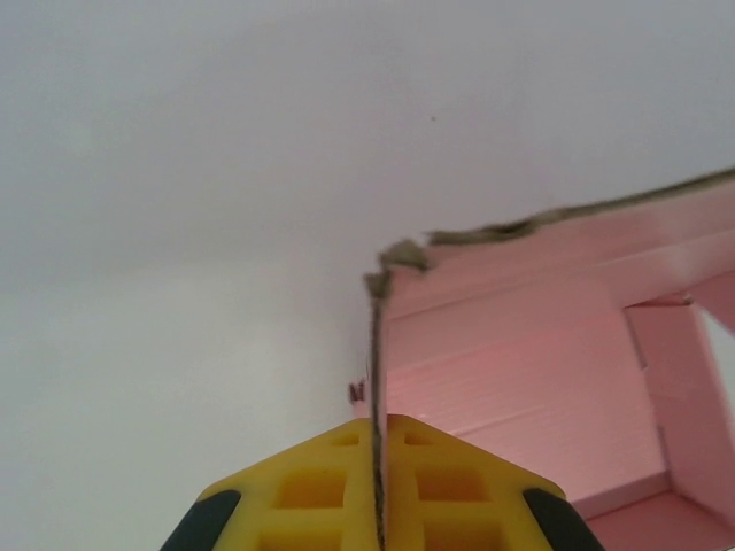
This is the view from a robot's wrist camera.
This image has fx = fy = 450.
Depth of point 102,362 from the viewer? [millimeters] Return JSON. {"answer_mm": 232}
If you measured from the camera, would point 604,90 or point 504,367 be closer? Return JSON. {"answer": "point 504,367"}
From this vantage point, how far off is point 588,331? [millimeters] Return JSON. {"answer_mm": 238}
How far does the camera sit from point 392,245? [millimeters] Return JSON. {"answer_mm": 247}
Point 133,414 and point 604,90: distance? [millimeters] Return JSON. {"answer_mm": 324}
